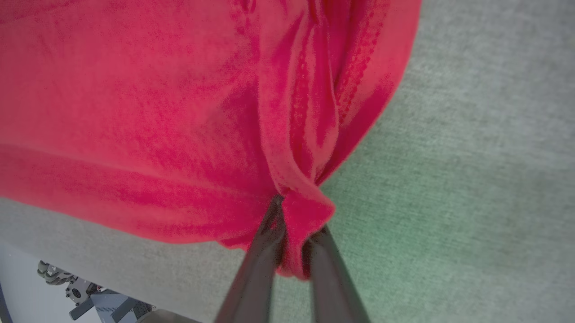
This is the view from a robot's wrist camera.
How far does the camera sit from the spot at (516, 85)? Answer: Roughly 71 mm from the viewpoint.
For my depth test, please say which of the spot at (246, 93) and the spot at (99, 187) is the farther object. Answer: The spot at (99, 187) is deeper.
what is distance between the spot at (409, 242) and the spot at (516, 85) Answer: I get 69 mm.
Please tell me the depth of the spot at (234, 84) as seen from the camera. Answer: 83 mm or so.
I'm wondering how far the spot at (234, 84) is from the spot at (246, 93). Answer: Approximately 6 mm.
